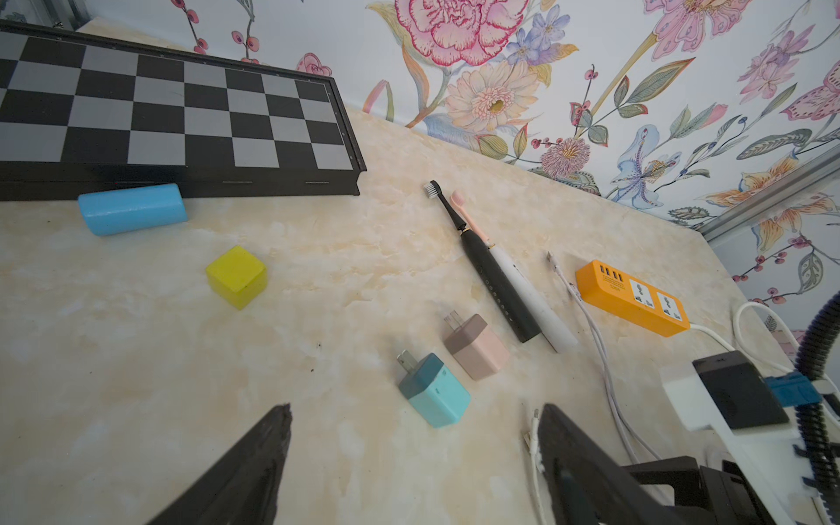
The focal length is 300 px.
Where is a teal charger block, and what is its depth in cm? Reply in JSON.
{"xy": [433, 390], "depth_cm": 21.5}
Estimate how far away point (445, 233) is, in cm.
36.6
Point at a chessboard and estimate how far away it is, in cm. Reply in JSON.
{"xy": [118, 113], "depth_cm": 24.2}
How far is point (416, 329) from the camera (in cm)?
28.3
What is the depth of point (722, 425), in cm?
15.6
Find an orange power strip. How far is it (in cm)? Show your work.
Position in the image: (617, 292)
Edges: (576, 273), (689, 326)
Apparent size = √((689 − 576)² + (326 − 273)²) = 125 px
Actual size ≈ 16.6 cm
Distance = focal length × actual size / apparent size = 300 × 16.6 / 125 = 39.8 cm
